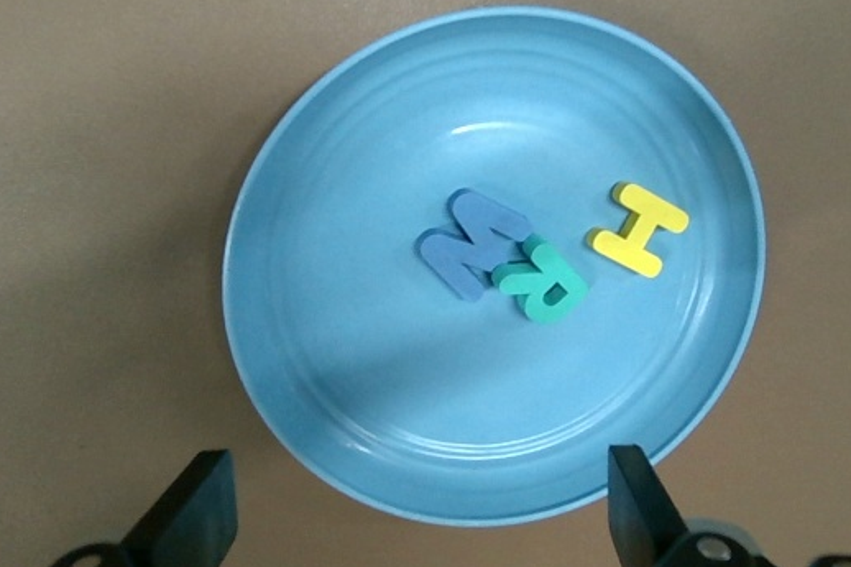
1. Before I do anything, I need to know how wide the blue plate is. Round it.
about 20cm
